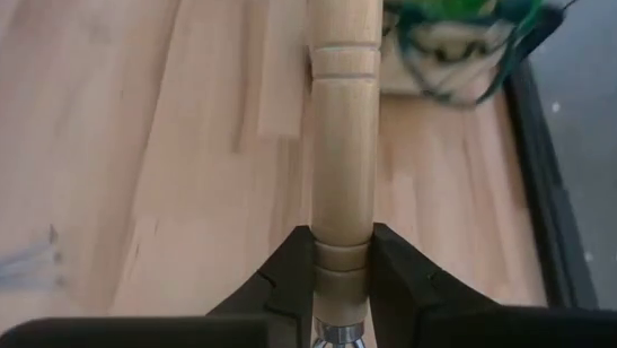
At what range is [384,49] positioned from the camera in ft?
1.021

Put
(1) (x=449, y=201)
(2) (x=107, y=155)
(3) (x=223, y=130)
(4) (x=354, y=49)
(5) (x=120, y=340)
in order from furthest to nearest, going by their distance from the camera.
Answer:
(1) (x=449, y=201), (3) (x=223, y=130), (2) (x=107, y=155), (4) (x=354, y=49), (5) (x=120, y=340)

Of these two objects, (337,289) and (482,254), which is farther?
(482,254)

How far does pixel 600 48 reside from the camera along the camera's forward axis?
2.067 meters

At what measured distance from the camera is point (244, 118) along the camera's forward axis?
13.69 inches

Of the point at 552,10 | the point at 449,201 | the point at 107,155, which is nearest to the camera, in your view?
the point at 107,155

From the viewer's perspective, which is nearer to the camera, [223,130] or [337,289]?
[337,289]

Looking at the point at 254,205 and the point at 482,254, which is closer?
the point at 254,205

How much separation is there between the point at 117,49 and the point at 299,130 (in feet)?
0.619

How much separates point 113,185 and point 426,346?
0.294 meters

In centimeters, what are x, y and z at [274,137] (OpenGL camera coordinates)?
(-3.2, 3.5, -34.8)

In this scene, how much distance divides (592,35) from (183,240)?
2.629 meters

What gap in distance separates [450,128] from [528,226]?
131 millimetres

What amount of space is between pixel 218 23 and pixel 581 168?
185.0 cm

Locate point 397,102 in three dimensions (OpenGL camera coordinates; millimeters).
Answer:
(98, 78, -403)

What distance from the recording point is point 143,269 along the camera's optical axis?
27.5cm

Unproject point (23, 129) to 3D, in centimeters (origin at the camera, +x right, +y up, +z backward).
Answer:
(-23.4, 3.7, -29.2)

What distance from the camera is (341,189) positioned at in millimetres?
95

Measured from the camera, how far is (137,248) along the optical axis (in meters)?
0.280

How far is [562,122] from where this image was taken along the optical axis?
5.744ft

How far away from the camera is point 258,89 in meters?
0.364

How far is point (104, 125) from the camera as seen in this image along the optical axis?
0.310 m

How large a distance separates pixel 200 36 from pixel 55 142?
16.9cm
